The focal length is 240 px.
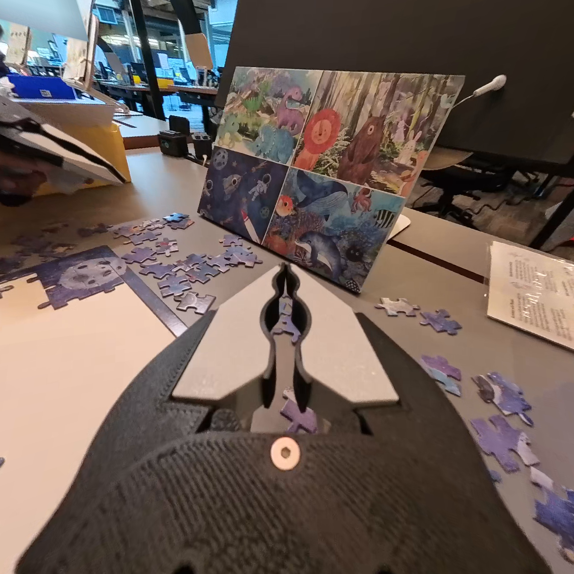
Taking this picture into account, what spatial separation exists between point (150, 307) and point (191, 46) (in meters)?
2.999

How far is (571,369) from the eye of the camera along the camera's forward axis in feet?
0.718

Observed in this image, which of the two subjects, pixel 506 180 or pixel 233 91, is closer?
pixel 233 91

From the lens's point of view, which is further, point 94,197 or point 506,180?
point 506,180

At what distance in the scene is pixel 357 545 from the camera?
3.9cm

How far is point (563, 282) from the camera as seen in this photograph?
1.060 ft

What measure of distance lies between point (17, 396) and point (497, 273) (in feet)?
1.679

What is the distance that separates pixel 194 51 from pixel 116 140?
2593mm

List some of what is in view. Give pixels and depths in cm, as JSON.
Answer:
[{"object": "plastic-wrapped printed sheet", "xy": [534, 292], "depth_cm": 30.1}]

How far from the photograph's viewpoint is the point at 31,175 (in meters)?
0.321

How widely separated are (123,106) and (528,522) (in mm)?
1585

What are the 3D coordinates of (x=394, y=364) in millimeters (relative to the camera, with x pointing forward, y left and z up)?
(74, -33, -24)

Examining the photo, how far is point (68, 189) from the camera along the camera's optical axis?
0.329 m

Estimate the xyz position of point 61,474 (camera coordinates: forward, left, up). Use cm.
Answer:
(14.1, 13.2, -11.0)

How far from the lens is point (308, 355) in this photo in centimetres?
7.7

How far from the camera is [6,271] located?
0.272 meters

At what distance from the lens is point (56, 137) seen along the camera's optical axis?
0.310 metres

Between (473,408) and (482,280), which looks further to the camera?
(482,280)
